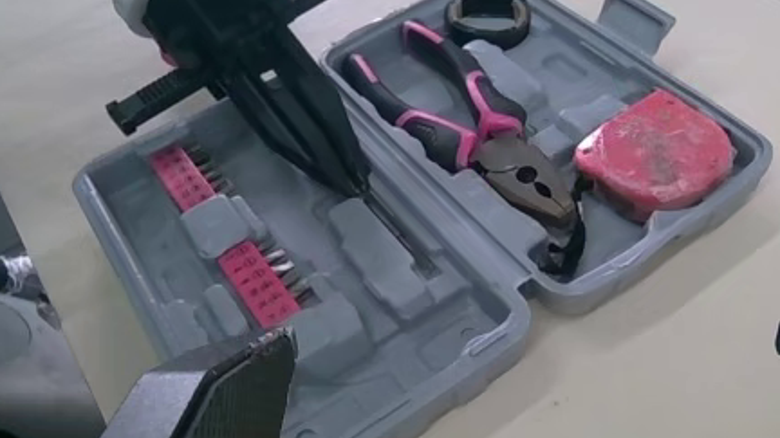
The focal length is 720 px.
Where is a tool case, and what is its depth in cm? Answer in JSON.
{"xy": [401, 341], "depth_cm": 26.6}
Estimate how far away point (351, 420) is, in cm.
25.0
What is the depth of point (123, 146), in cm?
33.0
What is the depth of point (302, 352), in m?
0.257
